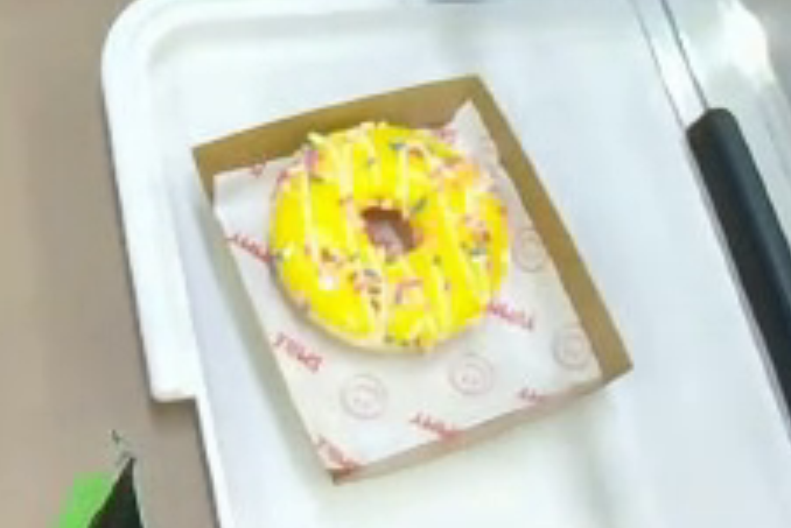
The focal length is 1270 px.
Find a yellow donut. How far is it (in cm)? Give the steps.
Pixel: (369, 183)
Endpoints: (271, 236), (505, 236)
Span in pixels = 505 - 271 = 234 px
True span ≈ 9.3 cm
Distance = focal length × true span / span in pixels = 1270 × 9.3 / 234 = 50.5 cm
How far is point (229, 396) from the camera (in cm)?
45.2
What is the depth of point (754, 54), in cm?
38.0
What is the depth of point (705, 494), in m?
0.490
